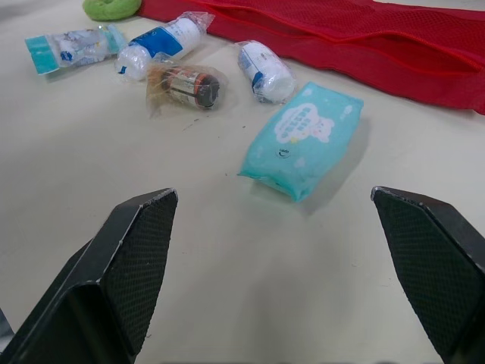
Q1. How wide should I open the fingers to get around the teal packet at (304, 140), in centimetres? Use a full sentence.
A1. To fit around the teal packet at (304, 140), the fingers should spread 5.1 centimetres.

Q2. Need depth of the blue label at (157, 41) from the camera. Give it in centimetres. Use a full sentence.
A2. The blue label at (157, 41) has a depth from the camera of 27.2 centimetres.

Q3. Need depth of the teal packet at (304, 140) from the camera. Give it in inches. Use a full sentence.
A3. From where the picture was taken, the teal packet at (304, 140) is about 7.1 inches away.

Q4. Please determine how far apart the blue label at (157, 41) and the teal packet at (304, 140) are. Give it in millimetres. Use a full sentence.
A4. distance from the blue label at (157, 41) to the teal packet at (304, 140) is roughly 182 millimetres

